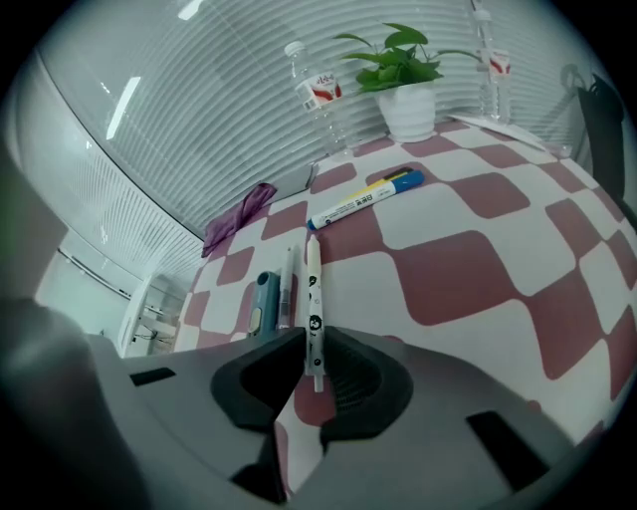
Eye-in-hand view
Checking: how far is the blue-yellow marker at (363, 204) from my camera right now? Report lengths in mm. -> 163 millimeters
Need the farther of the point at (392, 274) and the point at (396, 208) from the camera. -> The point at (396, 208)
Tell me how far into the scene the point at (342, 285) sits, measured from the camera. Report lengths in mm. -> 128 millimeters
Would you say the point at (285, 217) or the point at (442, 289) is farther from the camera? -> The point at (285, 217)
